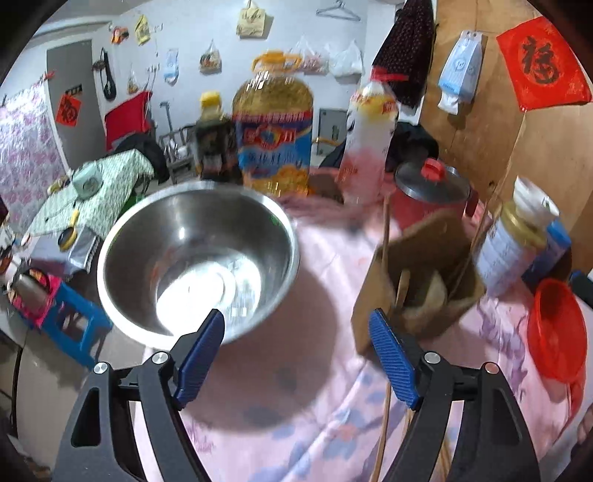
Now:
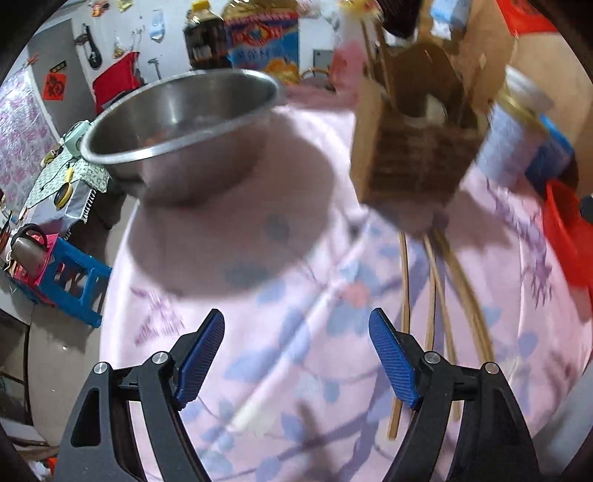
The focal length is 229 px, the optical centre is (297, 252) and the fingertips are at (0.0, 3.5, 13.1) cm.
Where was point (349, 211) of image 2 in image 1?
[347, 363]
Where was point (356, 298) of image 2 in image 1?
[346, 434]
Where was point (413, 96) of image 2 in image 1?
[419, 268]
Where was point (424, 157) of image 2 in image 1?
[419, 326]
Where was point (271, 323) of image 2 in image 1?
[282, 451]
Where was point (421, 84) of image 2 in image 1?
[430, 255]
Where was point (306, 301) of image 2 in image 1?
[308, 438]
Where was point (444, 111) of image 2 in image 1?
[445, 293]
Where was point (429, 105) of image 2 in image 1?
[432, 286]
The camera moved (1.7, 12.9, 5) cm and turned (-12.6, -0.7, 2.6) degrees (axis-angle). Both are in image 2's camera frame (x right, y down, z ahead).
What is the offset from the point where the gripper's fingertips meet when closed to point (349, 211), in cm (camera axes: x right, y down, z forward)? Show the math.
Same point in image 1: (347, 363)
Lens distortion: too large to triangulate
Depth ≈ 25.5 cm
Right of the camera ≈ 5.9 cm
Down from the camera ≈ -4.7 cm
Offset = (right, down, depth) - fingertips = (5.9, -4.7, 25.5) - (0.0, 3.5, 13.1) = (5.9, -8.2, 12.4) cm
Between the fingers? no
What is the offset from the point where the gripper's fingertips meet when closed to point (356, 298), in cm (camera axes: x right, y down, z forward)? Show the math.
Same point in image 1: (346, 434)
Lens distortion: too large to triangulate
Depth ≈ 20.4 cm
Right of the camera ≈ 5.5 cm
Down from the camera ≈ 4.3 cm
Offset = (right, down, depth) - fingertips = (5.5, 4.3, 20.4) - (0.0, 3.5, 13.1) = (5.5, 0.8, 7.3) cm
Between the fingers? no
